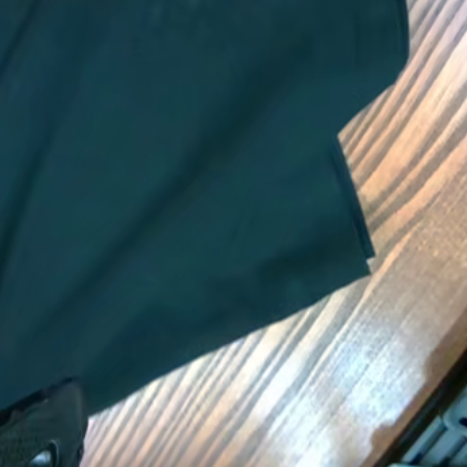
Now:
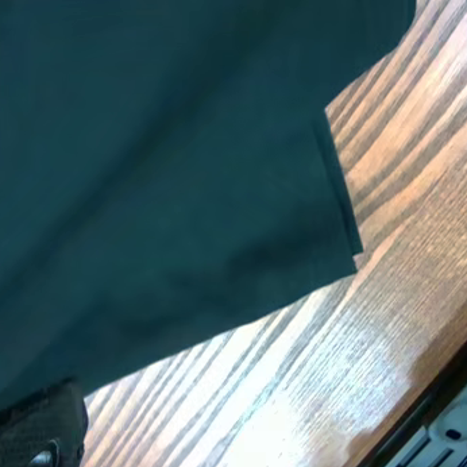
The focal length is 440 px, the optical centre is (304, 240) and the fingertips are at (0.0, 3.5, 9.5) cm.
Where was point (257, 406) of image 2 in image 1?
[287, 400]
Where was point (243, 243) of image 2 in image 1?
[270, 252]
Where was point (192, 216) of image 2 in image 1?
[226, 231]
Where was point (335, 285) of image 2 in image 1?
[352, 287]
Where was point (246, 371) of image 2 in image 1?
[276, 368]
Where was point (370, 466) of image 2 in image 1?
[392, 455]
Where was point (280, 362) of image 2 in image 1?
[306, 358]
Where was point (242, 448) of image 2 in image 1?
[274, 440]
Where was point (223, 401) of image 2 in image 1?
[257, 395]
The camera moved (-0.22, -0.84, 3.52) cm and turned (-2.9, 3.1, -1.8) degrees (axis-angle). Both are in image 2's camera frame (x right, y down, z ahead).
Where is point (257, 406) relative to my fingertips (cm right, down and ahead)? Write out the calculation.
Same point in image 1: (287, 400)
Lens distortion: small
Without the rotation = (287, 400) rotated by (2.9, -3.1, 1.8) degrees = (259, 375)
Disparity in y = 375 − 406 = -31 px
Pixels from centre = 375 − 240 = 135 px
Depth = (focal length × move down − pixels from centre × move ahead) / disparity = (440 × (-0.84) − 135 × 3.52) / (-31) = (-369.6 − 475.2) / (-31) = -844.8 / (-31) = 27.3 cm
Right of the camera = (x − centre x) × depth / focal length = (257 − 304) × 27.3 / 440 = -2.9 cm
Down from the camera = (y − centre y) × depth / focal length = (406 − 240) × 27.3 / 440 = 10.3 cm
From the fingertips = (right, down, depth) − fingertips = (-2.9, 10.3, 27.3) − (0.0, 3.5, 9.5) = (-2.9, 6.8, 17.8) cm
Between the fingers? no
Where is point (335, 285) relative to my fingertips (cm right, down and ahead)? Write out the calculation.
Same point in image 1: (352, 287)
Lens distortion: small
Without the rotation = (352, 287) rotated by (2.9, -3.1, 1.8) degrees = (327, 266)
Disparity in y = 266 − 285 = -19 px
Pixels from centre = 266 − 240 = 26 px
Depth = (focal length × move down − pixels from centre × move ahead) / disparity = (440 × (-0.84) − 26 × 3.52) / (-19) = (-369.6 − 91.52) / (-19) = -461.12 / (-19) = 24.3 cm
Right of the camera = (x − centre x) × depth / focal length = (335 − 304) × 24.3 / 440 = 1.7 cm
Down from the camera = (y − centre y) × depth / focal length = (285 − 240) × 24.3 / 440 = 2.5 cm
From the fingertips = (right, down, depth) − fingertips = (1.7, 2.5, 24.3) − (0.0, 3.5, 9.5) = (1.7, -1.0, 14.8) cm
Between the fingers? no
